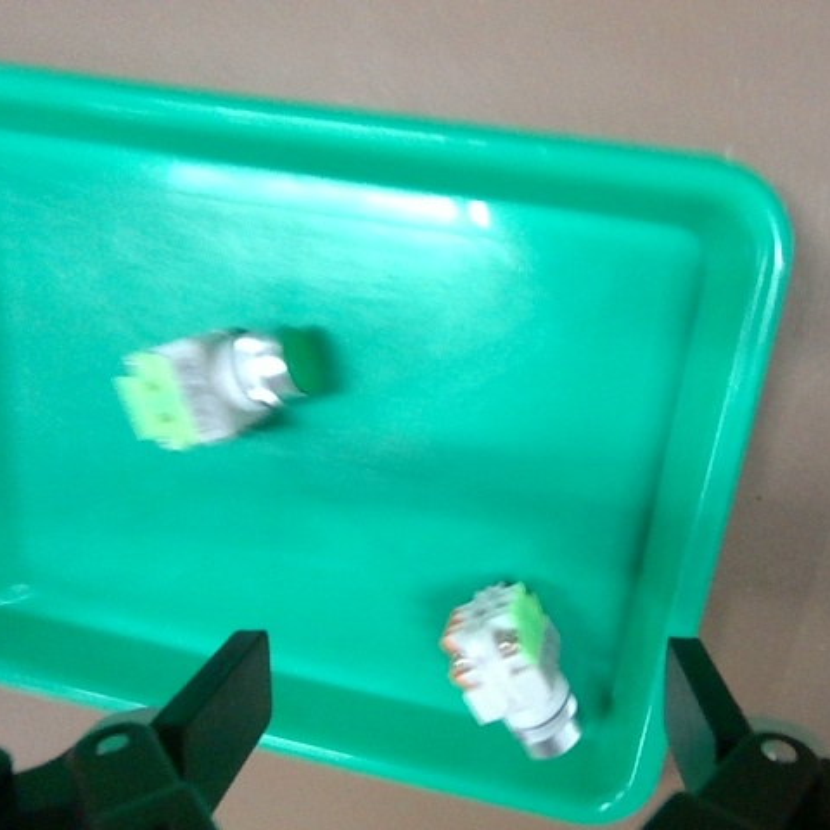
[request] On which side, left or right, of the fingers is the green tray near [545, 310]?
[reply] right
[request] Along the gripper's pointing direction, how far is the fingertip plane from the green tray?
[reply] around 8.4 centimeters
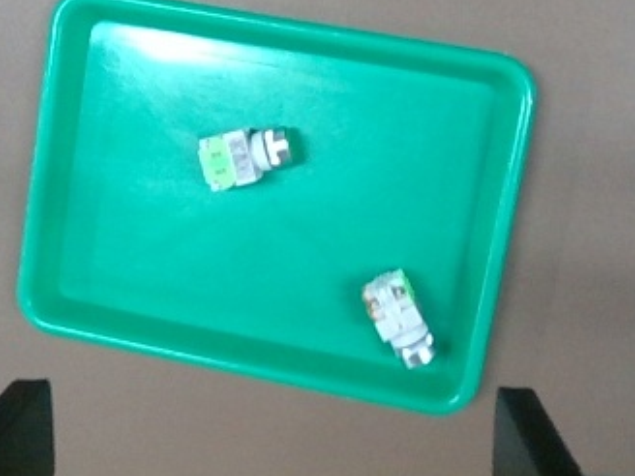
[request] On which side, left or right, of the fingers is the green tray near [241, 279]?
[reply] left
[request] Along the gripper's pointing direction, how far is the fingertip plane from the green tray?
[reply] around 38.4 centimeters
